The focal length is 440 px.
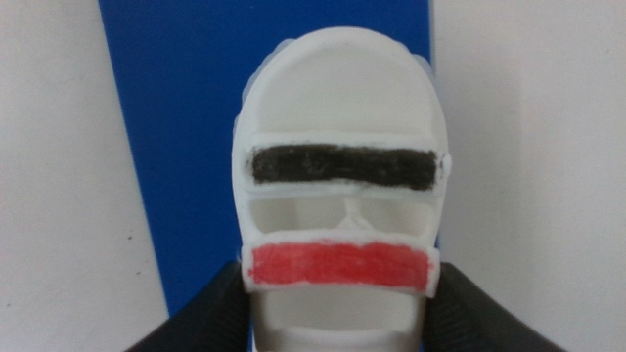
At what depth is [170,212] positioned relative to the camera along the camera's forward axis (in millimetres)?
152

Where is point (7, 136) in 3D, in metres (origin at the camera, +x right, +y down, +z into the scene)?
(-0.101, -0.013, 0.146)

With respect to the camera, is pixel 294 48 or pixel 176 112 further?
pixel 176 112

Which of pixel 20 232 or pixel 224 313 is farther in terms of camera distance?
pixel 20 232

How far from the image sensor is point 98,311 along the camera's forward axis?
6.31 inches

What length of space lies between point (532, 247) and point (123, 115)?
5.82 inches

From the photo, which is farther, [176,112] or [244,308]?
[176,112]

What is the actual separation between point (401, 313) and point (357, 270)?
14 mm

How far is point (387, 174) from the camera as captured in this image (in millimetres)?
93

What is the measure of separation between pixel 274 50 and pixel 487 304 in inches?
3.64

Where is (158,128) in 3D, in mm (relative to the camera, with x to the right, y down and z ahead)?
(-50, -15, 145)

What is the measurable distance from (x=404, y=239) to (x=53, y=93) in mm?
122

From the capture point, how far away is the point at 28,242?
15.6 cm

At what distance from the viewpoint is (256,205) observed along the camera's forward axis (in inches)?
3.79

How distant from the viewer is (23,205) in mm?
152

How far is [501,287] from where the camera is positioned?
164 millimetres

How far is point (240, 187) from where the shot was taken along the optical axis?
9.7 cm
